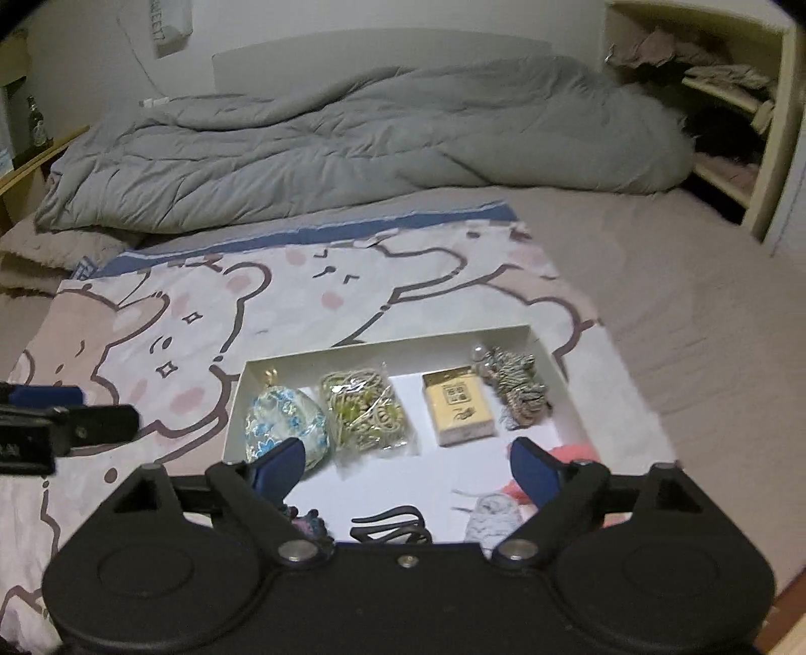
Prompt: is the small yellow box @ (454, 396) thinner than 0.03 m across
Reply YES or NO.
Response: NO

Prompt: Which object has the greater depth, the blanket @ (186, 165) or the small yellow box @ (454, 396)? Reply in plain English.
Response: The blanket is the more distant one.

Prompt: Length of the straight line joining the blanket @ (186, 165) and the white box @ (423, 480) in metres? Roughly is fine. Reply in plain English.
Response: 0.87 m

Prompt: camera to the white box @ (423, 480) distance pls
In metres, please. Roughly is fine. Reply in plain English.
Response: Roughly 0.32 m.

